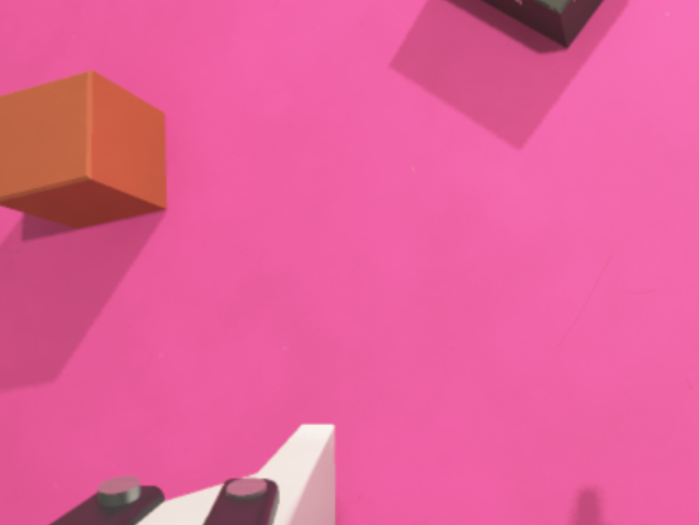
The distance between the lens and point (357,418) is 25 centimeters.
The distance between the lens and the block seen at (79,153) is 26 centimeters.
The distance between the lens and point (149,144) is 29 centimeters.
